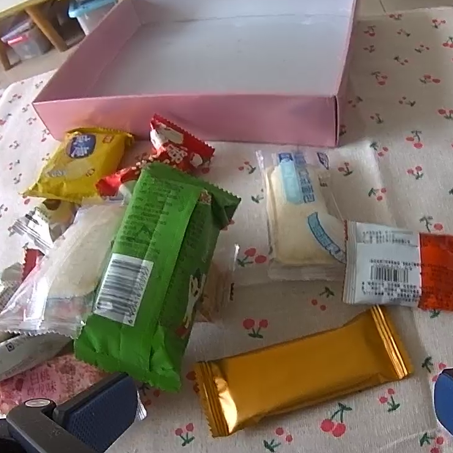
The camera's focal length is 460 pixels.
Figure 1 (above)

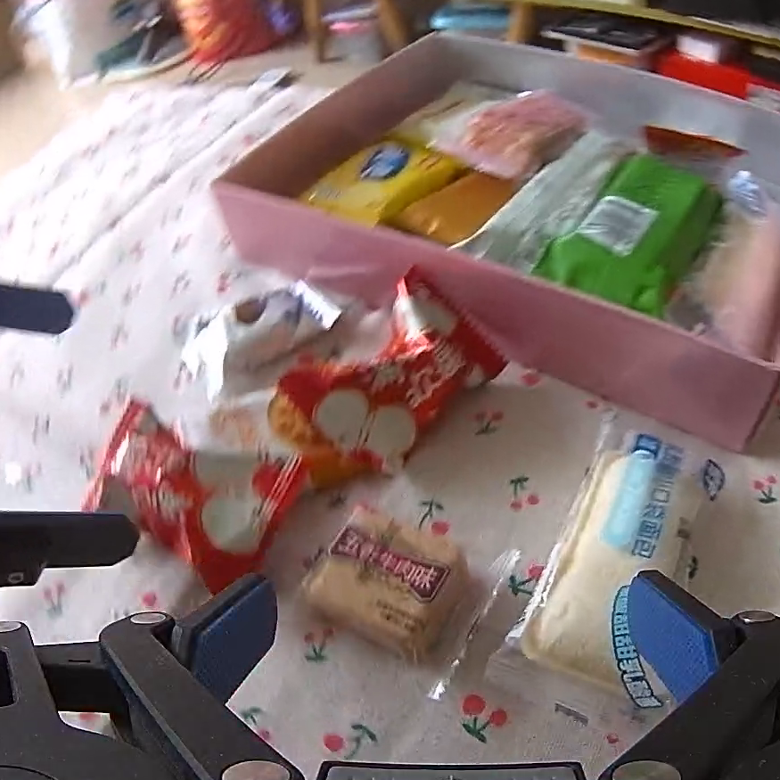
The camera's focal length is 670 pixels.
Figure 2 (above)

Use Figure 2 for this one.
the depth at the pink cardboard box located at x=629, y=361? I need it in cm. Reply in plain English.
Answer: Approximately 22.3 cm.
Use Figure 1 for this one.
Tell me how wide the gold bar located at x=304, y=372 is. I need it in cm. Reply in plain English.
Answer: roughly 3.5 cm
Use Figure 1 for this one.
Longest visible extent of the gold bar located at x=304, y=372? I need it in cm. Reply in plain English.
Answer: Best guess, 10.5 cm.
